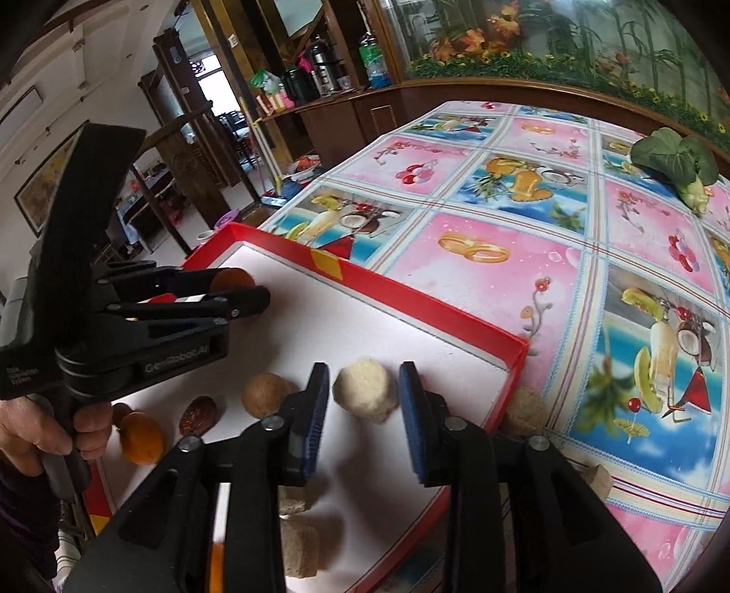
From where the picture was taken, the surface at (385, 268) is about 20 centimetres away.
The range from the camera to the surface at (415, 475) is 10 centimetres.
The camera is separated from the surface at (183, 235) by 262 centimetres.
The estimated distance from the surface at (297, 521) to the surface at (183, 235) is 331 centimetres.
